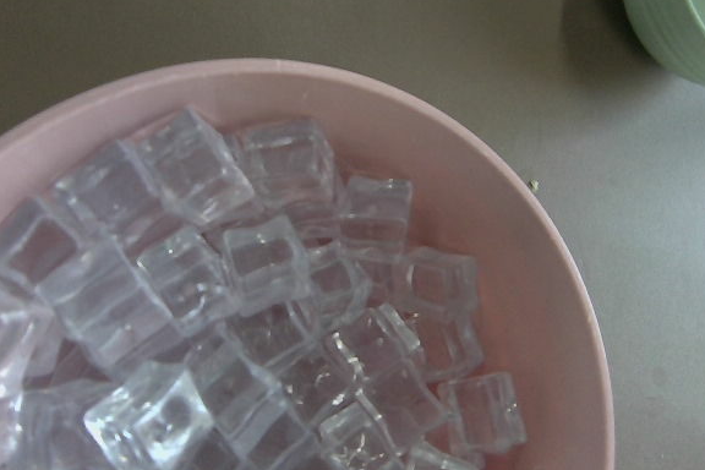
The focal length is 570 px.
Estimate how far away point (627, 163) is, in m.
0.323
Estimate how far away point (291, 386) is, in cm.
18.9
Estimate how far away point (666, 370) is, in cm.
31.8
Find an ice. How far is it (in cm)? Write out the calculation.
Location: (147, 424)
Edges: (122, 385), (183, 456)
Apparent size = sqrt((183 - 122)^2 + (456 - 385)^2) = 94 px
Physical size: about 2.7 cm
Depth = focal length * physical size / apparent size = 570 * 2.7 / 94 = 16.4 cm
